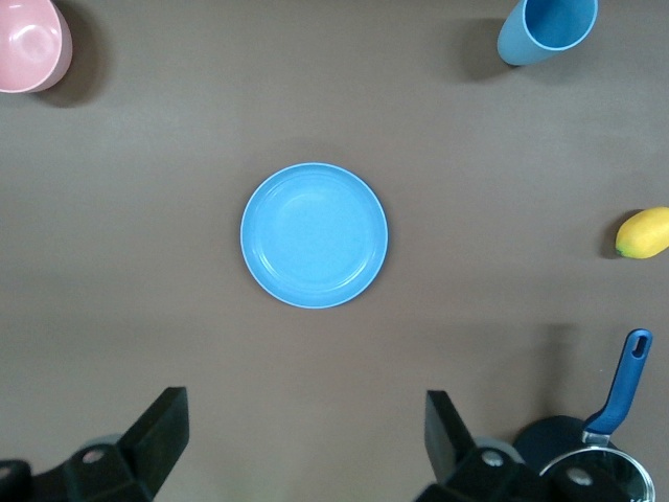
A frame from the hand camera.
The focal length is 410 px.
depth from camera for the spot at pixel x=94, y=161
Options: 55.5 cm | 35.8 cm | 23.1 cm | 86.2 cm
=> 55.5 cm
How far back from the spot at pixel x=367, y=188 is the spot at pixel x=60, y=460 along the optical axis?
Options: 5.7 cm | 9.0 cm
=> 9.0 cm
Does the spot at pixel x=268, y=229 sit beyond the 120 cm mark from the camera?
Options: No | Yes
=> No
Looking from the camera, how much further away is the spot at pixel x=71, y=400 than the spot at pixel x=623, y=31?
Options: 8.9 cm | 5.4 cm
=> 8.9 cm
In this picture, how far from the camera is the spot at pixel x=402, y=312?
Options: 59.1 cm | 33.7 cm | 181.9 cm | 103.6 cm
=> 59.1 cm
